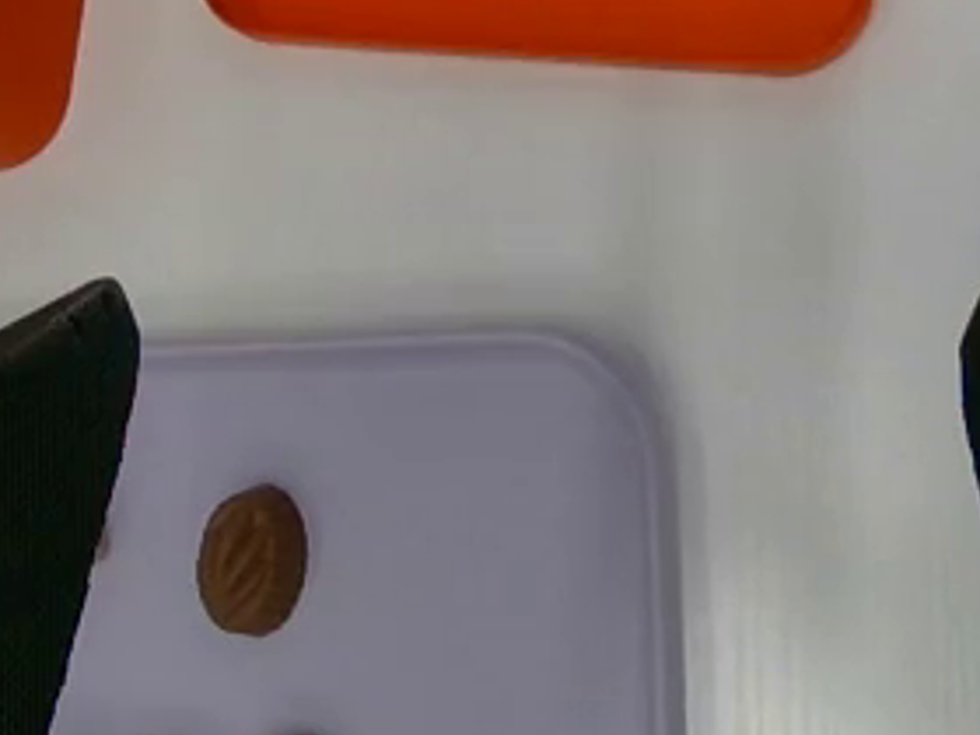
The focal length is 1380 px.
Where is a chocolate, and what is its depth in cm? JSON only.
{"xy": [257, 533], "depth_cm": 33.6}
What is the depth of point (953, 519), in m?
0.308
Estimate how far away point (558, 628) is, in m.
0.323
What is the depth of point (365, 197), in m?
0.365
